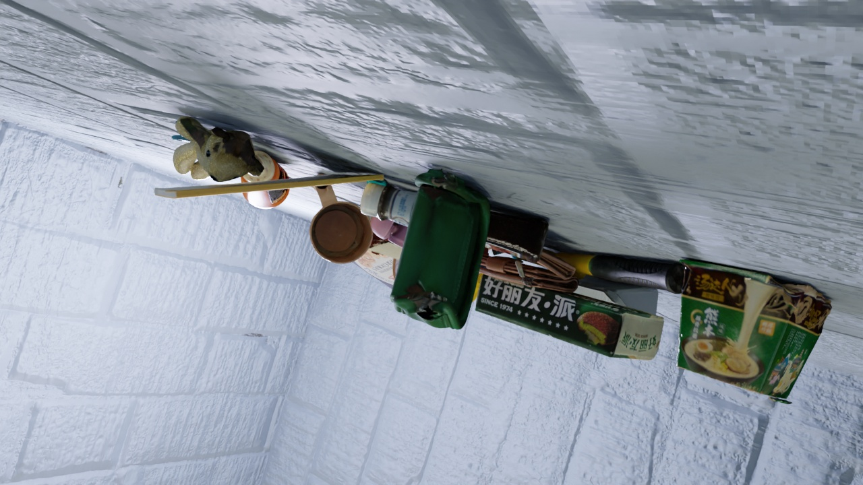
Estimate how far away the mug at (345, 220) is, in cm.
86.8
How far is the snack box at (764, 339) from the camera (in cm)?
59.4
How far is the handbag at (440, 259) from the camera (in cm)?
54.4
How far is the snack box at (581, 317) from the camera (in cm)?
86.5
